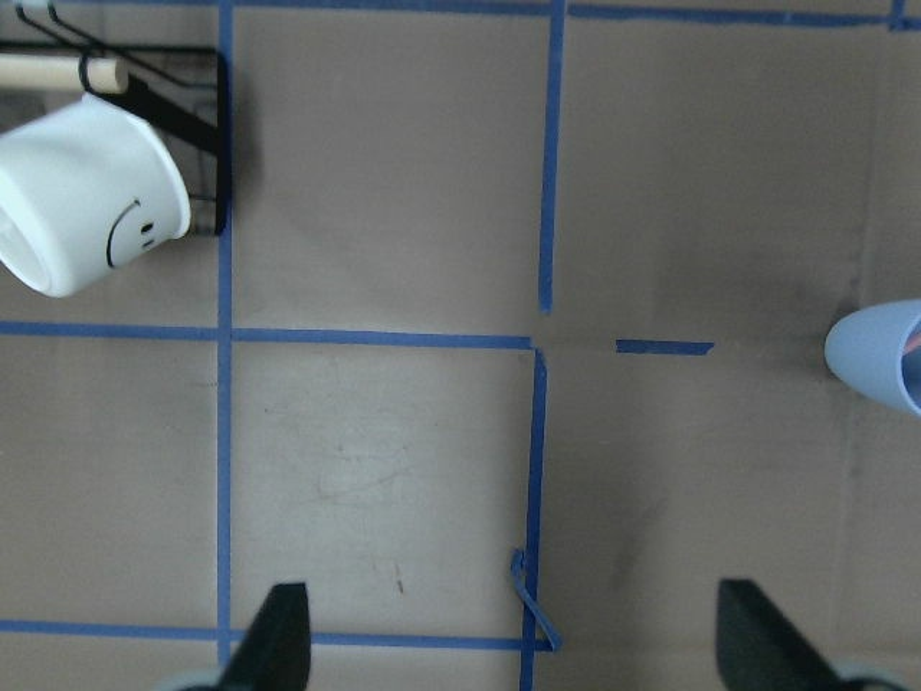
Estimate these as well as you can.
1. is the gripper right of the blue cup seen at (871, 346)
no
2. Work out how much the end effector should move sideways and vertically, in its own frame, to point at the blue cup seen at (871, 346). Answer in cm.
right 25.0 centimeters; up 3.0 centimeters
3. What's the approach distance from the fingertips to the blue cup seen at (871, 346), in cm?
27.2 centimeters
